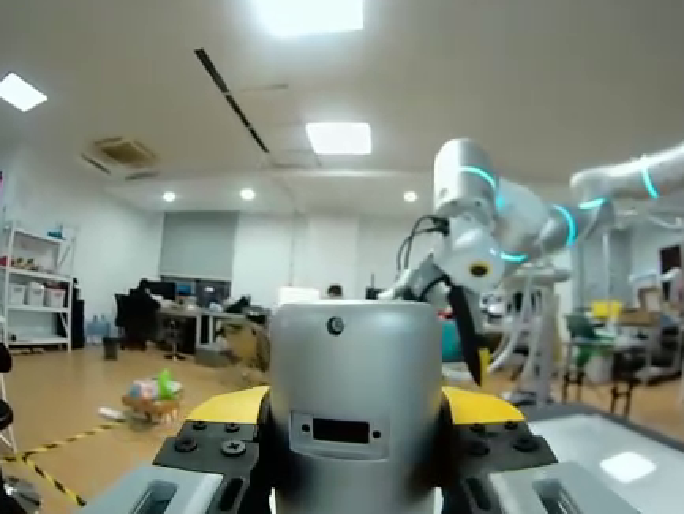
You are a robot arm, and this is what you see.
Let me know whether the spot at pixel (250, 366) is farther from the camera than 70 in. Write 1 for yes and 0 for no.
1
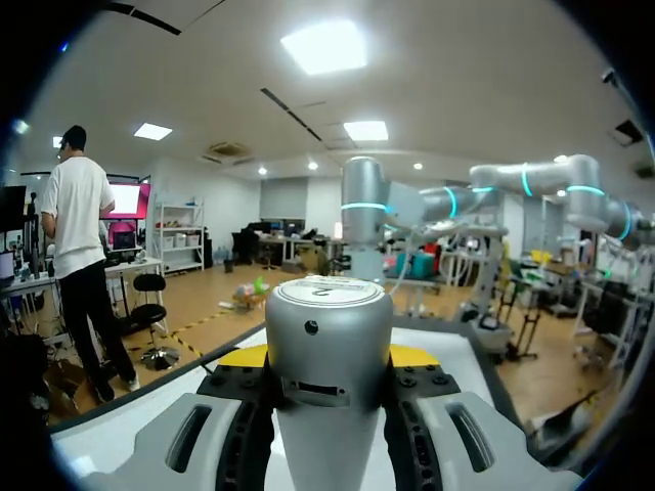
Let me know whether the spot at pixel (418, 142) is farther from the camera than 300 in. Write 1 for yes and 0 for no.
0
